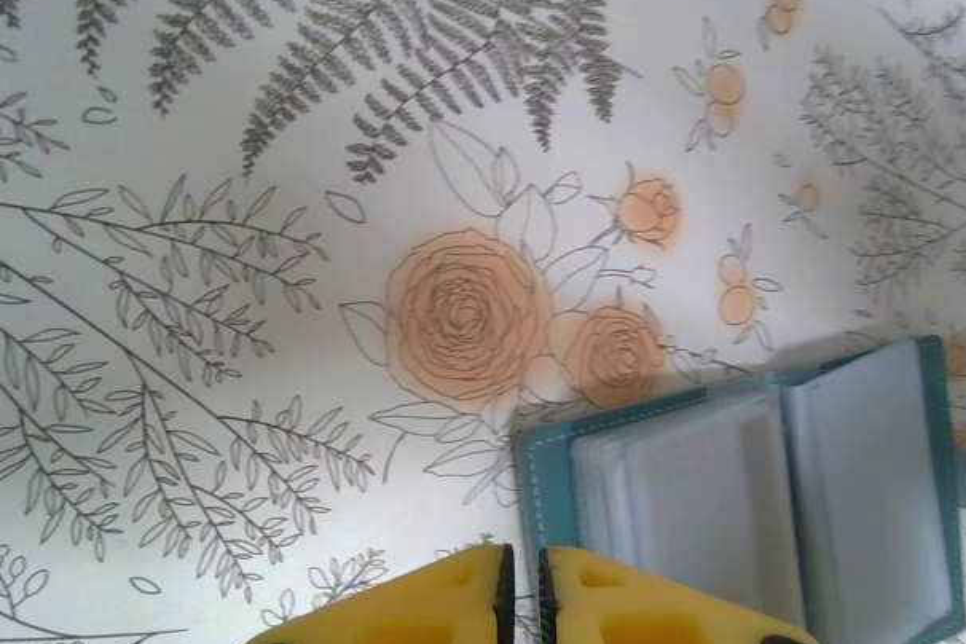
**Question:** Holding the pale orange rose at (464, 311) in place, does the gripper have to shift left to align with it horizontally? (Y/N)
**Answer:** Y

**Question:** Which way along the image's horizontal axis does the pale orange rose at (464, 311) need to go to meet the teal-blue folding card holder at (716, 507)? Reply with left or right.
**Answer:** right

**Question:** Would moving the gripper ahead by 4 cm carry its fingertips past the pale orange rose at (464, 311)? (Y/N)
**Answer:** N

